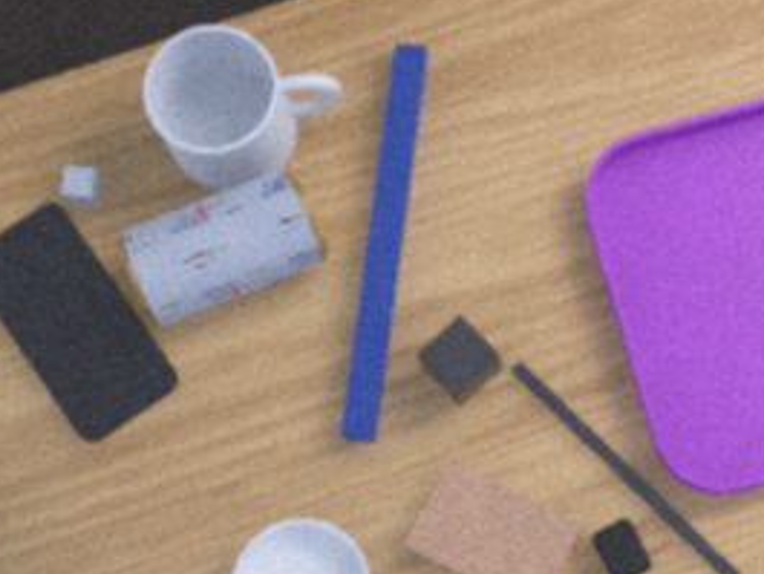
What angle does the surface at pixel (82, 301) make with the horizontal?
0 degrees
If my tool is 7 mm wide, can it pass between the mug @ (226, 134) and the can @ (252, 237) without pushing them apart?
yes
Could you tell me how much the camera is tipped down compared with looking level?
74 degrees
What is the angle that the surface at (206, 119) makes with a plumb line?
90 degrees
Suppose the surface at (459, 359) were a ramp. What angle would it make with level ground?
0 degrees
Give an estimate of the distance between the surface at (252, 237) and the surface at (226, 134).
113 mm
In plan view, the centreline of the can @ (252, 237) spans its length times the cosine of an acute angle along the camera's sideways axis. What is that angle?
22 degrees
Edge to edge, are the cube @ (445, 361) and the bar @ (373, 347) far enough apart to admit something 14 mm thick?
yes
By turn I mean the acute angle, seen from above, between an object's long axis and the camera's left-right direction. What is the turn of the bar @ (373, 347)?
82 degrees
